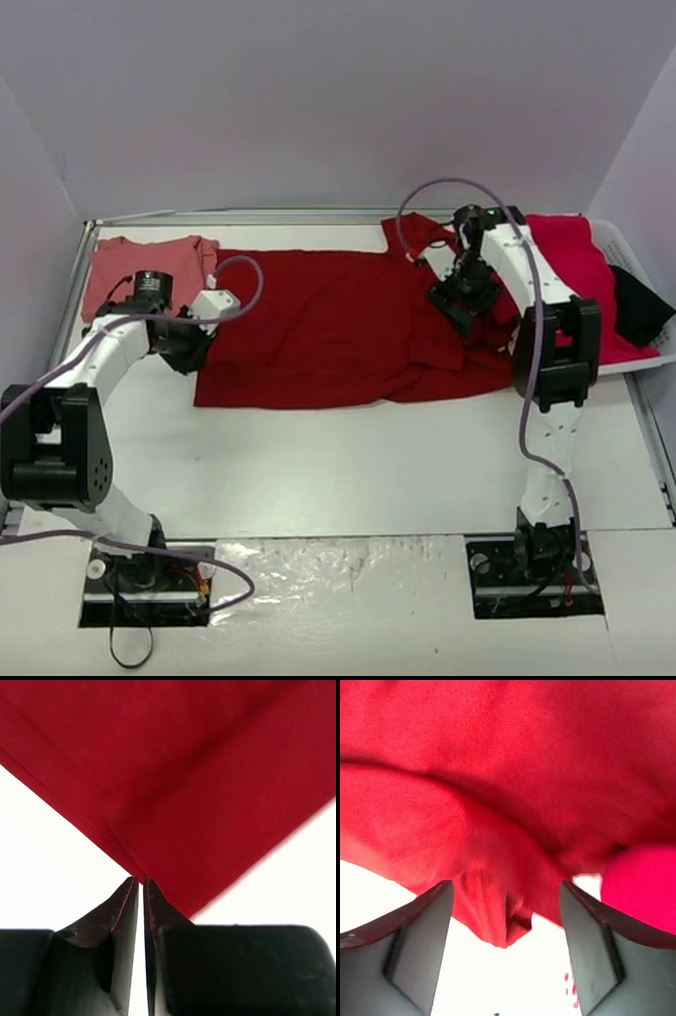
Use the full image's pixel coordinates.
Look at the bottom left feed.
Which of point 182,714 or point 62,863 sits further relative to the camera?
point 62,863

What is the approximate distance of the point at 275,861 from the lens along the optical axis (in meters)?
0.210

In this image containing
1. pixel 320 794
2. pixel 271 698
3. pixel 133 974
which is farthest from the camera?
pixel 133 974

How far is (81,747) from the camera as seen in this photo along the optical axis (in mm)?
177

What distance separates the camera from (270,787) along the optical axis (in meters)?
0.189

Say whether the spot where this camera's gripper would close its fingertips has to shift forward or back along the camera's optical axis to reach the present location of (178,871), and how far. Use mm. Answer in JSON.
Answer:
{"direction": "forward", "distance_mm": 53}

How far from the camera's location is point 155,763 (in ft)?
0.595

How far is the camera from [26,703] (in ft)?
0.553

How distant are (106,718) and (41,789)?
65 mm

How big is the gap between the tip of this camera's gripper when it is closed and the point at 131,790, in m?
0.071

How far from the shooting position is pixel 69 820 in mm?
193

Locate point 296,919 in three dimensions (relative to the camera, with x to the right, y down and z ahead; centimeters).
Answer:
(10.4, 5.8, 22.6)

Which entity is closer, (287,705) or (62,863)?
(287,705)

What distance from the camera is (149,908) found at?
0.099 meters

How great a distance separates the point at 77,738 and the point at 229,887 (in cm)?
15.0

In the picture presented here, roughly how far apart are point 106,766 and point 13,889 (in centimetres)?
12.4

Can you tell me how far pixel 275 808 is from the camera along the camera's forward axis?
19.3 cm

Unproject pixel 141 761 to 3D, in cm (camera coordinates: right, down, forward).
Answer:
(-1.8, -5.7, 18.0)

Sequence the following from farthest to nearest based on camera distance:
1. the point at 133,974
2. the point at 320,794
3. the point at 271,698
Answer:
the point at 133,974
the point at 320,794
the point at 271,698

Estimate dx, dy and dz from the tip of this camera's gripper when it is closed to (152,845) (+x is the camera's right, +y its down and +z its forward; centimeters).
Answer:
(0.4, -2.1, 4.7)

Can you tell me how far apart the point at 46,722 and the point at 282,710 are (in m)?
0.151

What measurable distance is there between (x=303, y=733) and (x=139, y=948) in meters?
0.201

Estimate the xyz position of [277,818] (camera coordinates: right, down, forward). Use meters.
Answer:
(0.076, -0.020, 0.195)

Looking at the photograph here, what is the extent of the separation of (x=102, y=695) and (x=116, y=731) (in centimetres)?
2.3

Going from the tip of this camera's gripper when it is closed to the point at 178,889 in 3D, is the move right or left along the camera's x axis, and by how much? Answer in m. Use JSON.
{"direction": "right", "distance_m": 0.023}

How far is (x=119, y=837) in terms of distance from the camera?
0.643 ft

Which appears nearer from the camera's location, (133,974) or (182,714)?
(182,714)
